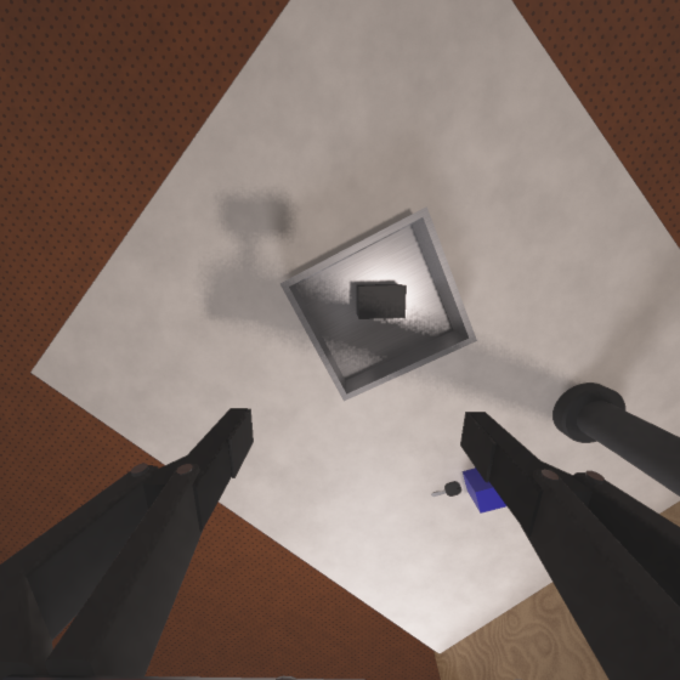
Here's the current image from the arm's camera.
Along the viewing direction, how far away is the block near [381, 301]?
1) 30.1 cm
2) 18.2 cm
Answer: 1
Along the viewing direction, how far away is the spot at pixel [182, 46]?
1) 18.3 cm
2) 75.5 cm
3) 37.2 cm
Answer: 2
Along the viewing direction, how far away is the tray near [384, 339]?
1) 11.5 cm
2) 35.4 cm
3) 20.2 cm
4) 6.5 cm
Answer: 2
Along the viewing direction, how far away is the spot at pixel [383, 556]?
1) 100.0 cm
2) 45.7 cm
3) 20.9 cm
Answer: 2
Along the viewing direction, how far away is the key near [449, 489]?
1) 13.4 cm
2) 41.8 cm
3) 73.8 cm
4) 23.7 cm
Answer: 2
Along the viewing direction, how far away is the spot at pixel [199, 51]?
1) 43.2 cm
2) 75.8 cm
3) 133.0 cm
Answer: 2
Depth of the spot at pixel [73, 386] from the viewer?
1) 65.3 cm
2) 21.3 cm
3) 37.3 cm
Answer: 3
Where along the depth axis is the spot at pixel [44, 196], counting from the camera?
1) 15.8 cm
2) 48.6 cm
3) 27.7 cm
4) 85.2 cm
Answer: 4
